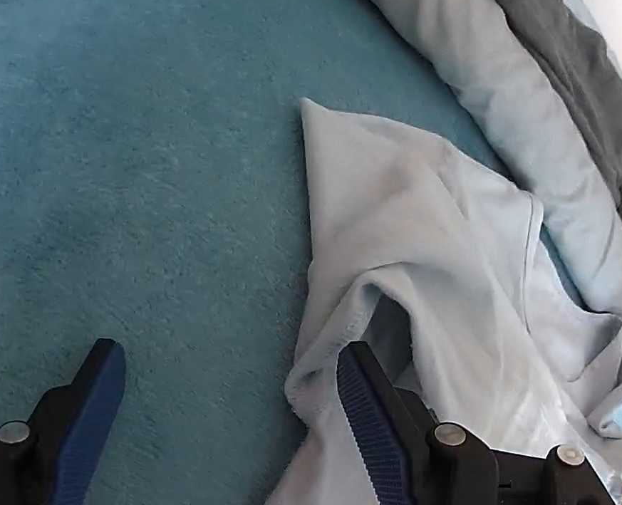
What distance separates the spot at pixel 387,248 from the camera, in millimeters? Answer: The spot at pixel 387,248 sits about 150 millimeters away.
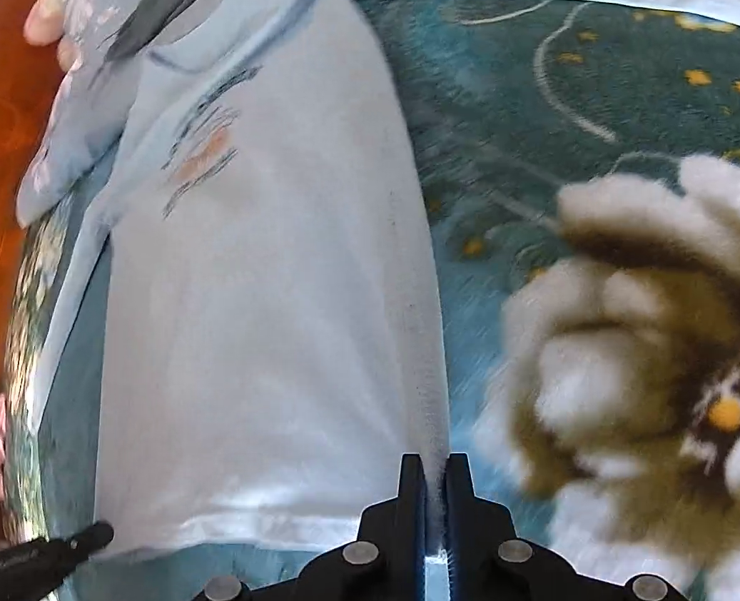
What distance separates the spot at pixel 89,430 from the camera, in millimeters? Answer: The spot at pixel 89,430 sits about 346 millimeters away.
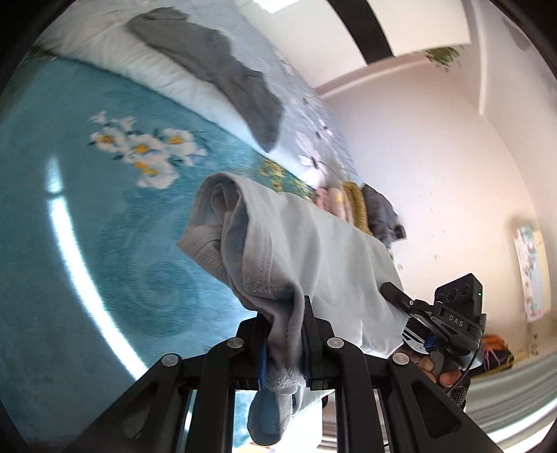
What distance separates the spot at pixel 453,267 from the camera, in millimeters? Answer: The spot at pixel 453,267 sits about 1546 millimeters away.
